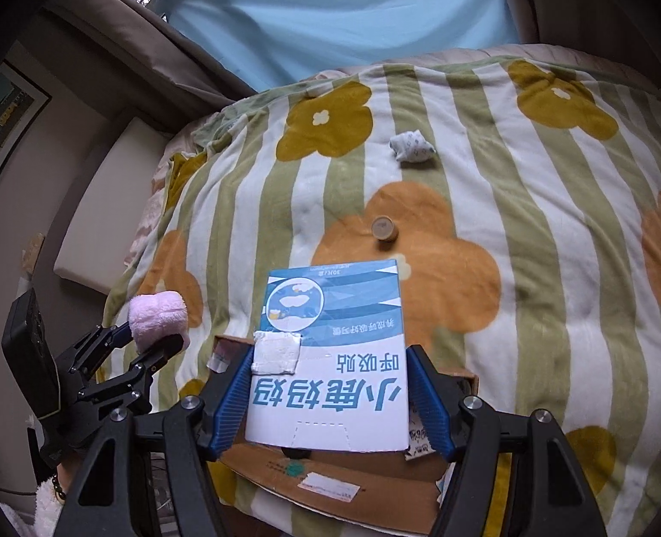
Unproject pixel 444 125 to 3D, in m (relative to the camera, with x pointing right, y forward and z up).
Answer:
(0.214, 0.412, 0.274)

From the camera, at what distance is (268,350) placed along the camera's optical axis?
0.110 metres

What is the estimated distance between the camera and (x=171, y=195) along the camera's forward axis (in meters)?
0.650

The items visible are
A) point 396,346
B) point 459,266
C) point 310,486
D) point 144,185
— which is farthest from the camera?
point 144,185

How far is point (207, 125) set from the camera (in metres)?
0.746

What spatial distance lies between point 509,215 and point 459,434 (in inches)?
12.84

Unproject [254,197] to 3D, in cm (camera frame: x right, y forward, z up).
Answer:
(-15.4, 51.0, 14.6)

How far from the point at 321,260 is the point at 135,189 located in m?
0.778

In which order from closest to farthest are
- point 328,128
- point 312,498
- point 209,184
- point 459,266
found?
point 312,498
point 459,266
point 328,128
point 209,184

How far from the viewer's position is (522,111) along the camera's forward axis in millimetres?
329

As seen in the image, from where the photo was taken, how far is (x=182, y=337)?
0.618 ft

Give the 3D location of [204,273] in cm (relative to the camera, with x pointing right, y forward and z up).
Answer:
(-26.8, 51.5, -0.9)

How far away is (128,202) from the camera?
0.684 meters

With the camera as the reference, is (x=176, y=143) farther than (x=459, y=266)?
Yes

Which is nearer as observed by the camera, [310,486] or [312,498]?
[312,498]

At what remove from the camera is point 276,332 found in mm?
116

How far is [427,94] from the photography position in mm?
454

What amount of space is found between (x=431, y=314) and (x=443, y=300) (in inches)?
0.92

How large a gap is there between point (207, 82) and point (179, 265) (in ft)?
2.478

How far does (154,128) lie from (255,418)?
1.149 m

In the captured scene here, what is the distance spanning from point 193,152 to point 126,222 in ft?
1.086

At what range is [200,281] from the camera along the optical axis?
20.38 inches

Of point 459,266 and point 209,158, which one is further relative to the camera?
point 209,158
